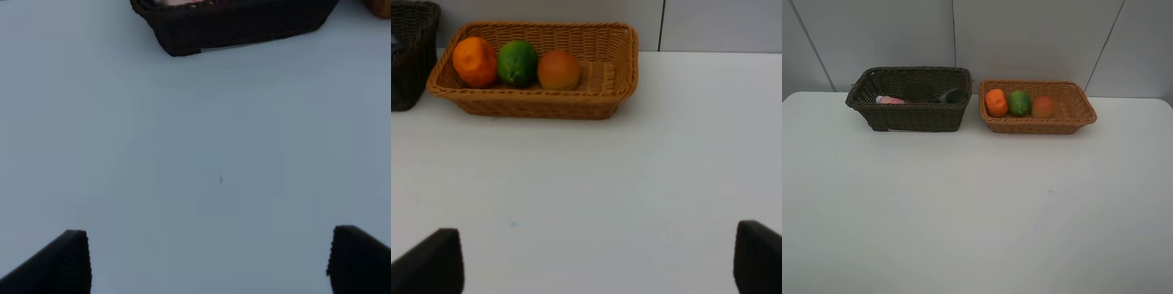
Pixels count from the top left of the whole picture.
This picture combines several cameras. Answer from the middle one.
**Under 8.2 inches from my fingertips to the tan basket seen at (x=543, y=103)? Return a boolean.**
False

